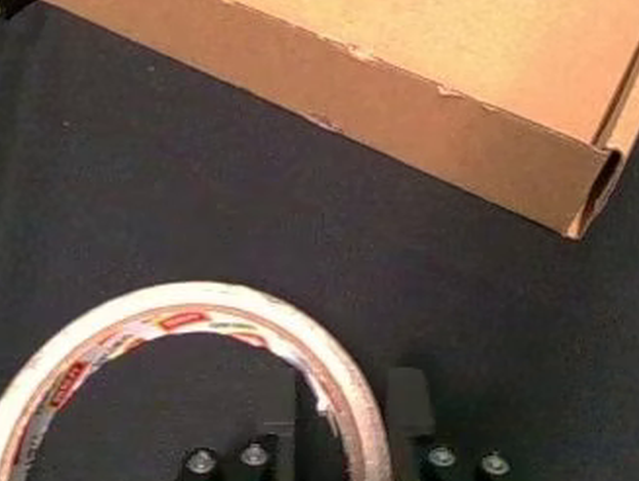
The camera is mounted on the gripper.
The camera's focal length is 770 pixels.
What's the distance between the point at <550, 323> and the white tape at <67, 376>? Measure in cm.
=> Looks like 12.1 centimeters.
Say the depth of the white tape at <67, 376>. Measure in cm.
=> 18.9 centimeters, roughly.
Give me the range from the camera to the point at <296, 290>. Measure in cm.
=> The point at <296, 290> sits about 20.5 centimeters away.
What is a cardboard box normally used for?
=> Packing, storing or shipping things
What's the z-distance of the point at <468, 304> from the camera? Measure in cm.
=> 20.3 centimeters, roughly.
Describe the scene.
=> A pale roll of tape with a printed inner ring lies on a dark surface at the lower left, partly out of view. Black gripper fingers with visible screws reach in from the bottom, on either side of the roll's rim. Part of a brown cardboard box with slightly worn edges is at the upper right.
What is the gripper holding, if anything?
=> Its fingers straddle a tape roll's rim; a firm grip isn't clear
